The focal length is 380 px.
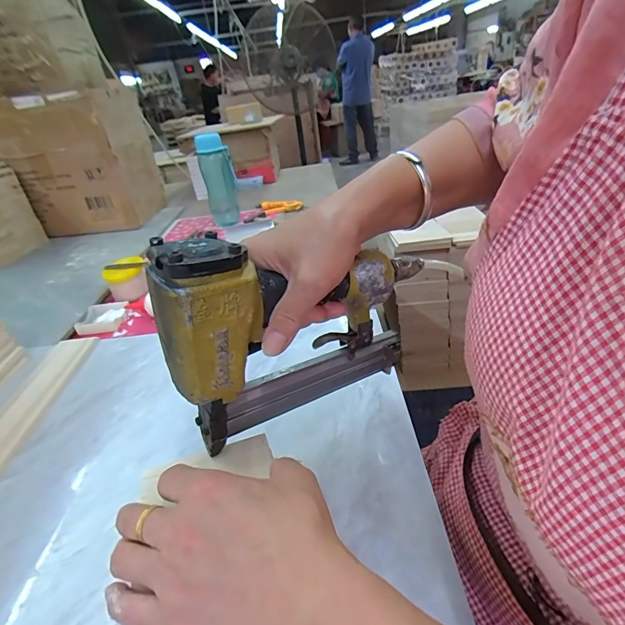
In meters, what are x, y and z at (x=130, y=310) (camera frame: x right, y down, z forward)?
(-0.335, -0.003, 0.698)

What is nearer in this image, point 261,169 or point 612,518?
point 612,518

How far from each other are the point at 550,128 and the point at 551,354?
0.10m

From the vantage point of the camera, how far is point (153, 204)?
119.3 cm

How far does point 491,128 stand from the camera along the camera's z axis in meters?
0.30

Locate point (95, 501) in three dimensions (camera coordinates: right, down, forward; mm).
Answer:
(-203, 177, 355)

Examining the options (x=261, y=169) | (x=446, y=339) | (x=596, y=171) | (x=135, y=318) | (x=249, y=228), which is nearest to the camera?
(x=596, y=171)

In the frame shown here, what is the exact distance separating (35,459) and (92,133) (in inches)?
34.67

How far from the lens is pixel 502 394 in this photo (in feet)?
0.60

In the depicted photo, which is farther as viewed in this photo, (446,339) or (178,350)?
(446,339)

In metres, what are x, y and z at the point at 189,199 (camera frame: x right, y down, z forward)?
(-0.461, -0.425, 1.423)

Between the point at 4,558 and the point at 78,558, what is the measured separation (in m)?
0.06

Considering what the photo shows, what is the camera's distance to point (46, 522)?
342 mm

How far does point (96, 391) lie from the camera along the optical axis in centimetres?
49.0

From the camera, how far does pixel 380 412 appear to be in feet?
1.33

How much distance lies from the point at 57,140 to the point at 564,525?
1.23 meters

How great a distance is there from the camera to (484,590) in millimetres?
273

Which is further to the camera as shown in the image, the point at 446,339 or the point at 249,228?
the point at 249,228

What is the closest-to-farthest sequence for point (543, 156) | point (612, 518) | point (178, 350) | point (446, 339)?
point (612, 518), point (543, 156), point (178, 350), point (446, 339)

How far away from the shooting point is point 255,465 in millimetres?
292

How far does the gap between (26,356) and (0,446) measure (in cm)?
19.0

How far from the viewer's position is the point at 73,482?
37.5 cm

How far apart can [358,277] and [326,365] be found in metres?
0.09
